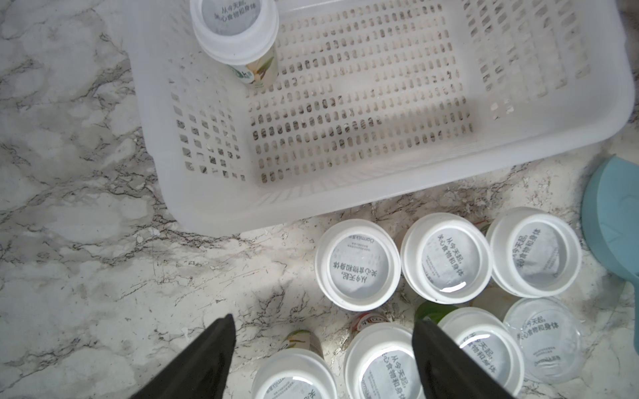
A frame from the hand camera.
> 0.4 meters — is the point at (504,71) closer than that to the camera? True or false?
true
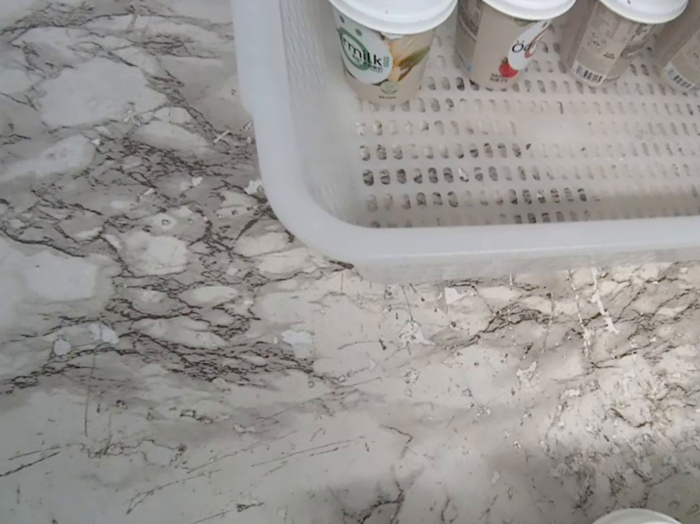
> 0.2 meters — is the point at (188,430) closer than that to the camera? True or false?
false
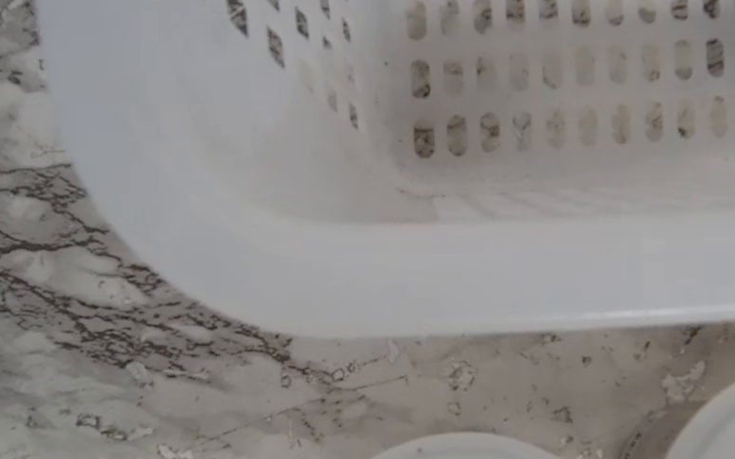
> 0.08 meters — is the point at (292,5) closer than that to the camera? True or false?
false
